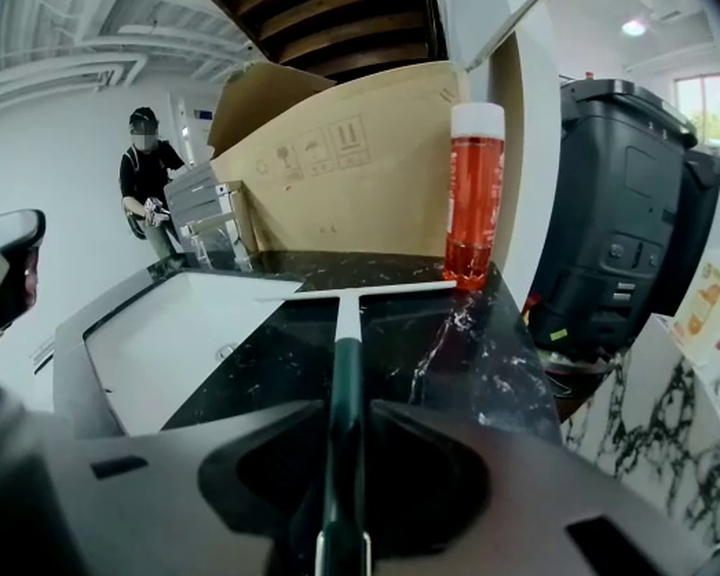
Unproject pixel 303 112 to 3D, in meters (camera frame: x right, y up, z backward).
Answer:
(-0.080, 0.265, -0.253)

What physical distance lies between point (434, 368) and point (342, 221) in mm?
291

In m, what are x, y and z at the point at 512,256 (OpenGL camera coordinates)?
(0.409, 0.085, -0.488)

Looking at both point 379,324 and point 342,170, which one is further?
point 342,170

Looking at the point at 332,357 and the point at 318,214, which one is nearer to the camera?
the point at 332,357

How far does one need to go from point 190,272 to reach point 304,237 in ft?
1.12

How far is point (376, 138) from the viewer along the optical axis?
10.01 inches

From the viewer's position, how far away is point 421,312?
226mm

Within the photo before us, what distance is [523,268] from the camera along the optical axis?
1.605 ft

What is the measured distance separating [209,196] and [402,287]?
89.7 centimetres

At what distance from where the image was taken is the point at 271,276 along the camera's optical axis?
1.178 ft

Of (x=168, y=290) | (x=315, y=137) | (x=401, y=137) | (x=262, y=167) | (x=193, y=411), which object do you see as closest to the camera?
(x=193, y=411)

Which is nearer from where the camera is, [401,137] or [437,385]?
[437,385]

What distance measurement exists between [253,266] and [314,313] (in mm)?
252

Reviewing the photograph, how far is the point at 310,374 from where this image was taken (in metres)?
0.16

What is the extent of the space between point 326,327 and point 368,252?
0.701 ft

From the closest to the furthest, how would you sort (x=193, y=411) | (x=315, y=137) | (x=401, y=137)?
(x=193, y=411), (x=401, y=137), (x=315, y=137)

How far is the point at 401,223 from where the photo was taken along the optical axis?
33.1 cm

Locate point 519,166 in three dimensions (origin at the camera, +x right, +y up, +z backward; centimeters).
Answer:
(38.2, 29.1, -39.0)

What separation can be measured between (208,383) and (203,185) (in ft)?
2.98

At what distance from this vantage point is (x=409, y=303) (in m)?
0.24

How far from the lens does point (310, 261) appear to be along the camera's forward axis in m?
0.39

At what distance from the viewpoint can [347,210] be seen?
345mm
